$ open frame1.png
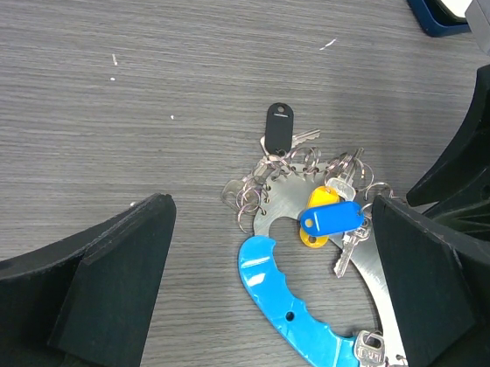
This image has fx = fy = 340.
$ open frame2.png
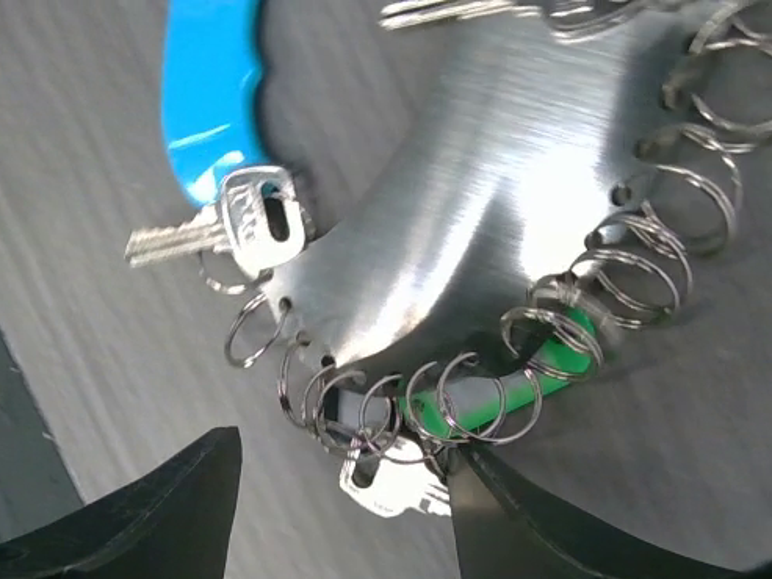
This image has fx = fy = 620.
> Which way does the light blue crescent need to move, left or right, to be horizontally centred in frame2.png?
Right
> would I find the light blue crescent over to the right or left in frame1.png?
Right
